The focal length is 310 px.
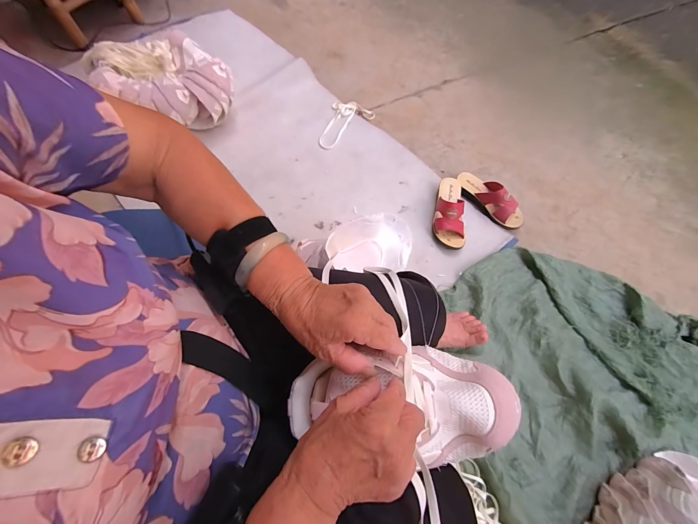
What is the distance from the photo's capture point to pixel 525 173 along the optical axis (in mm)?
990

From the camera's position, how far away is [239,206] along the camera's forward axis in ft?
0.957

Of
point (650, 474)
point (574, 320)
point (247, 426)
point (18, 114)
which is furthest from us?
point (574, 320)

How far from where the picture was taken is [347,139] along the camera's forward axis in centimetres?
101.8

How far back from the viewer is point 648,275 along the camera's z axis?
84.0 centimetres

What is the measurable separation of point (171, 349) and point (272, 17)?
5.391ft

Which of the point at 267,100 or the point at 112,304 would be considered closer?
the point at 112,304

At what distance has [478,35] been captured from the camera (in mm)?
1307

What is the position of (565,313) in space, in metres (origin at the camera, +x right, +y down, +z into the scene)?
(0.553, 0.131, 0.781)

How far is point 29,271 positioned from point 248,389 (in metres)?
0.228

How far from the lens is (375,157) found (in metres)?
0.977

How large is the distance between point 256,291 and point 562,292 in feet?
2.678

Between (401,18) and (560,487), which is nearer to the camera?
(560,487)

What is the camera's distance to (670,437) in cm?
66.0

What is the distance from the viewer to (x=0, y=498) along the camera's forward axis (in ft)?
0.467

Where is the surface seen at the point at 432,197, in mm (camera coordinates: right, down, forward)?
(256, -199, 939)

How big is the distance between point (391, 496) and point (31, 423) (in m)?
0.227

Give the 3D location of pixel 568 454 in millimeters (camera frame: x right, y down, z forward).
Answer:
(465, 408, 647)

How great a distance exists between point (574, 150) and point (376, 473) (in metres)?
1.217

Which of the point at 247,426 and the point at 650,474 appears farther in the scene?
the point at 650,474

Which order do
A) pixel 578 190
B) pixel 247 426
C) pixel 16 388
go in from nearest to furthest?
pixel 16 388 → pixel 247 426 → pixel 578 190

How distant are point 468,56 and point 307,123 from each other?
2.409 ft

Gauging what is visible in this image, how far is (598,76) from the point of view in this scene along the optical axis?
4.055 ft
